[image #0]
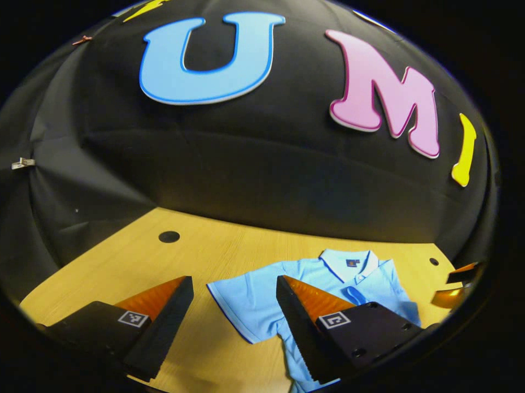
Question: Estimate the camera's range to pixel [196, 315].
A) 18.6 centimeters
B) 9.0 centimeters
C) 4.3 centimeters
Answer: A

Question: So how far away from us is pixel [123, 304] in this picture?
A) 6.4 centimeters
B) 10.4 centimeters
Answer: A

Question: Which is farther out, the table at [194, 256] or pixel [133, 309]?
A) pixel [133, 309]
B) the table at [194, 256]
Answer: B

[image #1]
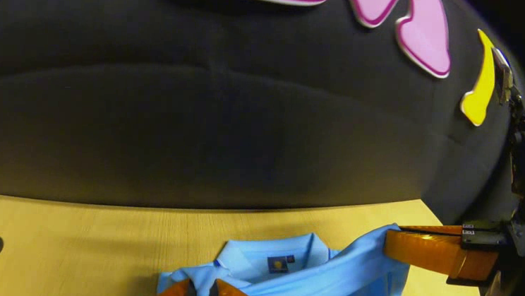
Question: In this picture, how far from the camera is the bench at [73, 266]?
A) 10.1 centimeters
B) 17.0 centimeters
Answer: B

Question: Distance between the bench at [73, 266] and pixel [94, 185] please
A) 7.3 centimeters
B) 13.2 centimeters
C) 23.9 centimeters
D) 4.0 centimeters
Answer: B

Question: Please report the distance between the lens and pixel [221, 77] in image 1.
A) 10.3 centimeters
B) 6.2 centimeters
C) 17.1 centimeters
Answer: C

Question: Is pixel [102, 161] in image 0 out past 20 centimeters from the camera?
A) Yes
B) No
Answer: A

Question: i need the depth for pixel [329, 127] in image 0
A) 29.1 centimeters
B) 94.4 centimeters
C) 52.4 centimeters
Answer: A

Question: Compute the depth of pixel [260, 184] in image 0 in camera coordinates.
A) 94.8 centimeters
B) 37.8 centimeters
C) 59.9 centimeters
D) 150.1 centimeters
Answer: B

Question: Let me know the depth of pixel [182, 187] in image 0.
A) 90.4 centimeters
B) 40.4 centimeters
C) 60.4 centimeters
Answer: B

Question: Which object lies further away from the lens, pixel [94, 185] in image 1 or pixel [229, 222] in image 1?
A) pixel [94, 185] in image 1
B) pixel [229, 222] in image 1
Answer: B

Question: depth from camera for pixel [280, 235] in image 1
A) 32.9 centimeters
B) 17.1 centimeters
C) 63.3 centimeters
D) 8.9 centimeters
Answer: A

